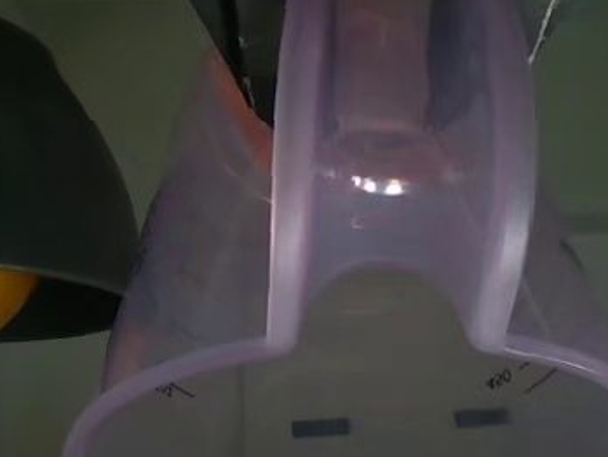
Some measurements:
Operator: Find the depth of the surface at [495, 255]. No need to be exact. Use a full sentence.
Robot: The distance between the lens and the surface at [495, 255] is 6 centimetres.
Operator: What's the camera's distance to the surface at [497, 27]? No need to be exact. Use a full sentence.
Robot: The distance between the lens and the surface at [497, 27] is 7 centimetres.
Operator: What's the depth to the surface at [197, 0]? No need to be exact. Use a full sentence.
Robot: Measured from the camera, the surface at [197, 0] is 7 centimetres away.
